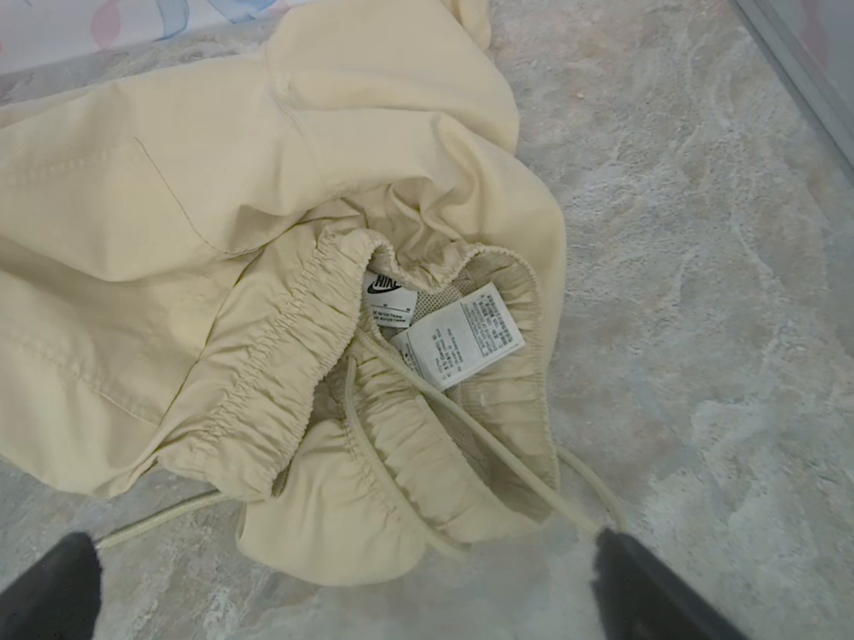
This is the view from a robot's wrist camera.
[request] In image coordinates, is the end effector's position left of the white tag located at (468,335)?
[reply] yes
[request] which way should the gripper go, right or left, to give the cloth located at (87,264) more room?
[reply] right
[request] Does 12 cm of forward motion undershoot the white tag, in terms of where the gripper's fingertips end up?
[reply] yes
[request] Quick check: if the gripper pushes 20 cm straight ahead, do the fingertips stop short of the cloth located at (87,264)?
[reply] no
